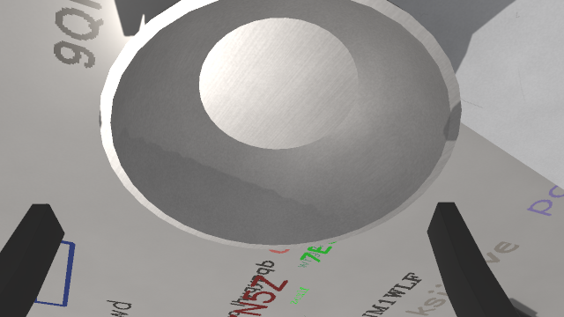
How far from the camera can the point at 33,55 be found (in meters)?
0.15

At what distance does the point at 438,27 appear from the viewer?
14.2cm

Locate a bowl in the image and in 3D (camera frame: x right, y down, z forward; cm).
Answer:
(279, 118), at (-0.1, -1.5, 16.1)

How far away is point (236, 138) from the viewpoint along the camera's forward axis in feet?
0.55

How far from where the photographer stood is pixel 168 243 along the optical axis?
8.83 inches

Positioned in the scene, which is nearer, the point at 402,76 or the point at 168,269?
the point at 402,76

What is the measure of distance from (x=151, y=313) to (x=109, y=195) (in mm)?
114

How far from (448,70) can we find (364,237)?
12.9cm

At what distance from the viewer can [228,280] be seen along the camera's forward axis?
252mm

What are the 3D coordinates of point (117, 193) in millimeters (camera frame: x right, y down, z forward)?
(-73, 15, 196)

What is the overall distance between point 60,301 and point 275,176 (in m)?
0.17

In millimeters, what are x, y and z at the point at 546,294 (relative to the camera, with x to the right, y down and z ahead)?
(166, 85, 277)

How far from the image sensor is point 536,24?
0.14m

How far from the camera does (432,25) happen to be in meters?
0.14

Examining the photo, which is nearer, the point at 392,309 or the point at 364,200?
the point at 364,200

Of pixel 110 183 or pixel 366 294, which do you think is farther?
pixel 366 294

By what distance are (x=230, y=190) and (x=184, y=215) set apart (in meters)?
0.02

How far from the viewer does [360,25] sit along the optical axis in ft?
0.42
